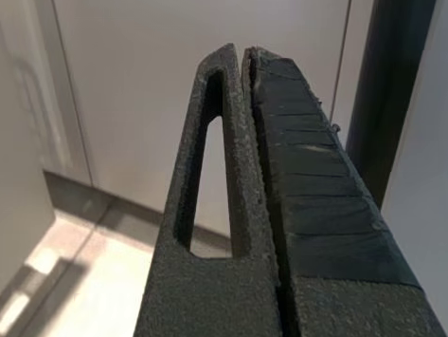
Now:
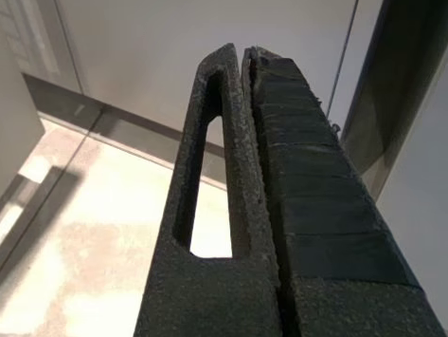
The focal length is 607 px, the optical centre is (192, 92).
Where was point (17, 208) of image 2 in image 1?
[24, 297]
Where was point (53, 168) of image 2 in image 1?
[60, 260]
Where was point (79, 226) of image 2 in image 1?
[83, 314]
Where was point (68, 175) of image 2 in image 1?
[75, 267]
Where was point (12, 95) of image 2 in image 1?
[29, 180]
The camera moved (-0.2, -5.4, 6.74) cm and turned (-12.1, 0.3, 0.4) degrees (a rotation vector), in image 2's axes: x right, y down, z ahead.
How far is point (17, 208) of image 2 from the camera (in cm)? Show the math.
Match in image 1: (24, 297)
Lens distortion: small
With the camera's turn undone = (24, 297) rotated by (12.1, -0.3, -0.4) degrees = (29, 163)
Disparity in y = 163 - 208 = -45 px
Pixels from centre = 163 - 92 = 71 px
Depth = (focal length * move down - pixels from centre * move ahead) / disparity = (607 * (-5.4) - 71 * 6.74) / (-45) = (-3277.8 - 478.54) / (-45) = -3756.34 / (-45) = 83.5 cm
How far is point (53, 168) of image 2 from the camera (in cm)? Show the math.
Match in image 1: (60, 260)
Lens distortion: small
With the camera's turn undone = (60, 260) rotated by (12.1, -0.3, -0.4) degrees = (62, 129)
Disparity in y = 129 - 168 = -39 px
Pixels from centre = 129 - 92 = 37 px
Depth = (focal length * move down - pixels from centre * move ahead) / disparity = (607 * (-5.4) - 37 * 6.74) / (-39) = (-3277.8 - 249.38) / (-39) = -3527.18 / (-39) = 90.4 cm
